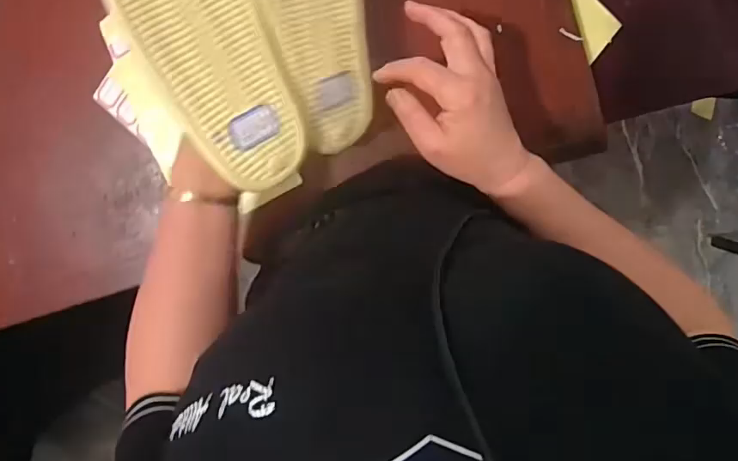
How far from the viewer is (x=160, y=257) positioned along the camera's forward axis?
38.2cm

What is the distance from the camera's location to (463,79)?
1.183 feet

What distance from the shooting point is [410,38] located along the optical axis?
0.529 metres

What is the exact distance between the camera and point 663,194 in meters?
1.499

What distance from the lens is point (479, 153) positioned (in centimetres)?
36.6

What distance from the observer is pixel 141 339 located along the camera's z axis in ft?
1.271

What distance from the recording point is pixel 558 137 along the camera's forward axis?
56.3 cm

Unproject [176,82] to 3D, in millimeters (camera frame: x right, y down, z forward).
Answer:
(-135, -100, 339)

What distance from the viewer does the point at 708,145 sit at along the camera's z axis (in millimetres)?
1470

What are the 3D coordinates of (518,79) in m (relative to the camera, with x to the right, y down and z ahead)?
(0.161, -0.167, 0.548)

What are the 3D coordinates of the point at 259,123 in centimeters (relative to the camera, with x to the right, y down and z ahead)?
(-8.1, -7.7, 37.8)

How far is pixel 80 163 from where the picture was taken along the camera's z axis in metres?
0.562
